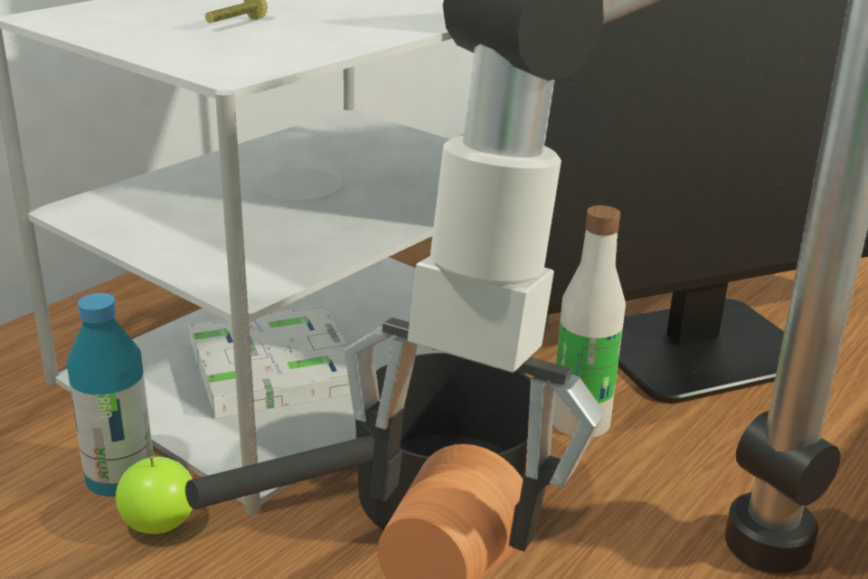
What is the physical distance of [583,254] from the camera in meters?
0.974

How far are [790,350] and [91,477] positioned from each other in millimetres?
607

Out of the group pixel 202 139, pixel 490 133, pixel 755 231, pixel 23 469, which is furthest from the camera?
pixel 202 139

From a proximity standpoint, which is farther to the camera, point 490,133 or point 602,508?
point 602,508

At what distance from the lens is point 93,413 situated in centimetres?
89.7

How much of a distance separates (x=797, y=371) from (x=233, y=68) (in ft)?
1.613

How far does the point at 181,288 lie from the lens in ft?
2.894

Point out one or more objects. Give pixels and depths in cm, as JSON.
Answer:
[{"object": "box", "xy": [279, 359], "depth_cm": 109.6}, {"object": "bolt", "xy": [247, 7], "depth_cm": 93.0}]

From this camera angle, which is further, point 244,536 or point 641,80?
point 641,80

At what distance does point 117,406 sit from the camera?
89.8 centimetres

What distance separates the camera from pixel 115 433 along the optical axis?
90.8 cm

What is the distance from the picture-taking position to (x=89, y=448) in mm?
918

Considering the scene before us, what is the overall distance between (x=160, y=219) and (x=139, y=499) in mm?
282

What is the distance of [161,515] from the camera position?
2.841 feet

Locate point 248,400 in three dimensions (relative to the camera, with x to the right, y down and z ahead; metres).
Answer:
(-0.154, 0.092, 0.866)

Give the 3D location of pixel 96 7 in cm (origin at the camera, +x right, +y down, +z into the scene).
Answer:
(-31.5, -26.3, 97.3)

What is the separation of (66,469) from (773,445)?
631mm

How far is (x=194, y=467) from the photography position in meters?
0.969
